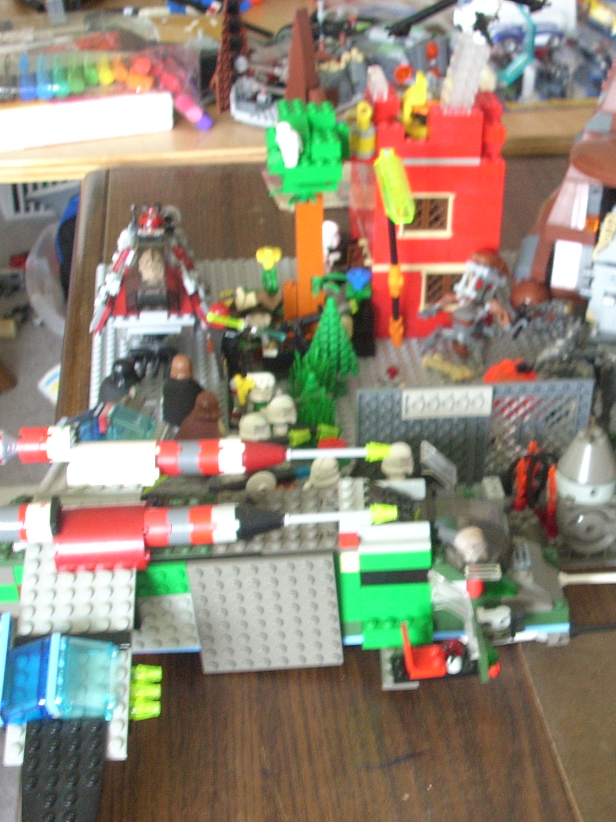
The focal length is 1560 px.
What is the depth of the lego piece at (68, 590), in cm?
67.1
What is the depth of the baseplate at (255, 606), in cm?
70.0
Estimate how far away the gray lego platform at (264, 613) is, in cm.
70.0
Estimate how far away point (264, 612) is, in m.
0.698
